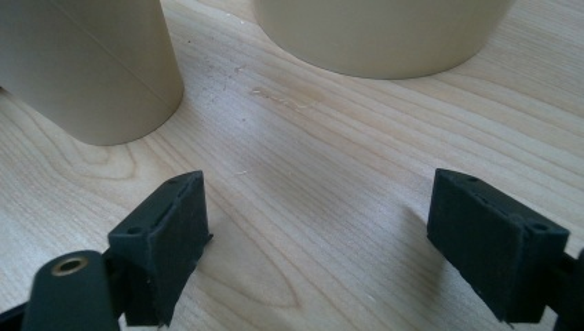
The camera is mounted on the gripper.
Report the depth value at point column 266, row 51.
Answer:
0.148 m
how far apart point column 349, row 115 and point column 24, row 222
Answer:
0.128 m
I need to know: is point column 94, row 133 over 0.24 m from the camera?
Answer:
no
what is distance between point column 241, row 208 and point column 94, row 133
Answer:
0.063 m
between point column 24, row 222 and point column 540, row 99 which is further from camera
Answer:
point column 540, row 99
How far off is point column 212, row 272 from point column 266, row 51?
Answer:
0.105 m
